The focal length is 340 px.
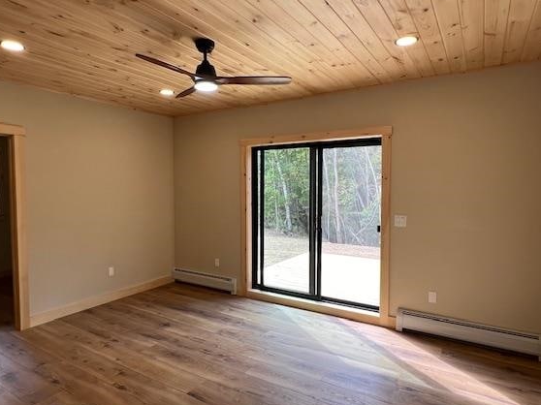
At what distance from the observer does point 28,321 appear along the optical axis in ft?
12.2

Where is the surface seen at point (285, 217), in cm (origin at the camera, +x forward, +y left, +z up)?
(467, -20, -20)

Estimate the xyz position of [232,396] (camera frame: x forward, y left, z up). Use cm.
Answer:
(253, 28, -143)

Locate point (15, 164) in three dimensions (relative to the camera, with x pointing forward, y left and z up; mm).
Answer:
(3621, 2710, 408)

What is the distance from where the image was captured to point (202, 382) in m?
2.72

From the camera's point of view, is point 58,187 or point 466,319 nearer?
point 466,319

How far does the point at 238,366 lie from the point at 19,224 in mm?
2783

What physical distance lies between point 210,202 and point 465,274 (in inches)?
133

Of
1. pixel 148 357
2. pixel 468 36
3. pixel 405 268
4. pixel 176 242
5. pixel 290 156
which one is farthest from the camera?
pixel 176 242

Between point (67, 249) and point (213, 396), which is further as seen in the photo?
point (67, 249)

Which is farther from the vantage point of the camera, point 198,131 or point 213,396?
point 198,131

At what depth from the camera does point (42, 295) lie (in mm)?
3892

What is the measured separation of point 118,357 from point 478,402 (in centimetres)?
294

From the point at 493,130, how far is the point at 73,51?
12.3 feet

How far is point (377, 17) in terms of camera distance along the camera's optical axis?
7.30 feet

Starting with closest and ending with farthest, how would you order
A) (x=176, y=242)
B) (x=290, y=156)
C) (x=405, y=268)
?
(x=405, y=268) → (x=290, y=156) → (x=176, y=242)

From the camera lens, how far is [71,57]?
2.89m

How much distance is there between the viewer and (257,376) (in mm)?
2798

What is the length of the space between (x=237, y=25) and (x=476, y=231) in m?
2.84

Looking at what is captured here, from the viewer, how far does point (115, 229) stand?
4.71 metres

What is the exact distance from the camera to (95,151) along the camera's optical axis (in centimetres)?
441

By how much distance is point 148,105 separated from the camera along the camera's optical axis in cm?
461

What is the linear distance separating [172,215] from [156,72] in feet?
8.92
